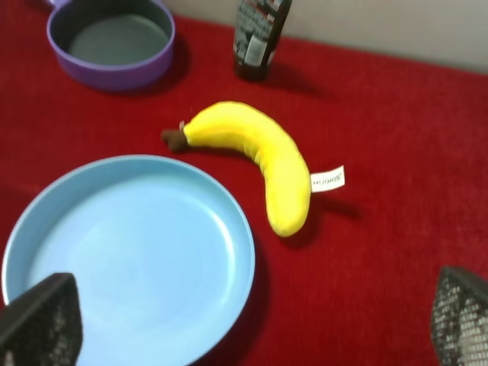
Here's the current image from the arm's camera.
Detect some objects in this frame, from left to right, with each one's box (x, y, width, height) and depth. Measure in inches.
light blue plate: [2, 156, 253, 210]; 17.1 in
purple pan: [47, 0, 128, 92]; 22.6 in
yellow plush banana: [162, 101, 149, 136]; 18.8 in
dark bottle: [233, 0, 59, 82]; 20.1 in

